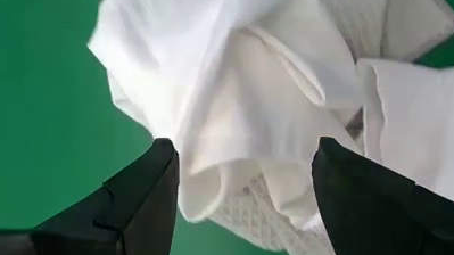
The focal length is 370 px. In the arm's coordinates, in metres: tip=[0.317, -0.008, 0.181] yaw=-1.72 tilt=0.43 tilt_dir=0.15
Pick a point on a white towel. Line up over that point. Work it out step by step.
White towel: at (241, 90)
Going straight down, the gripper lands at: (252, 139)
Error right in the image ~ -0.005 m
Error up in the image ~ 0.027 m
Image right, in the arm's axes = (cos(yaw), sin(yaw)) = (cos(-1.72), sin(-1.72)) = (-0.149, -0.989)
Image up, in the arm's axes = (-sin(yaw), cos(yaw)) = (0.989, -0.149)
Move = error right * image right + error up * image up = -0.005 * (-0.149, -0.989) + 0.027 * (0.989, -0.149) = (0.027, 0.001) m
New position = tip + move = (0.317, -0.008) + (0.027, 0.001) = (0.344, -0.007) m
Length of the move = sqrt(0.027**2 + 0.001**2) = 0.027 m
Already lined up (within 0.02 m)? 0.027 >= 0.02, so no
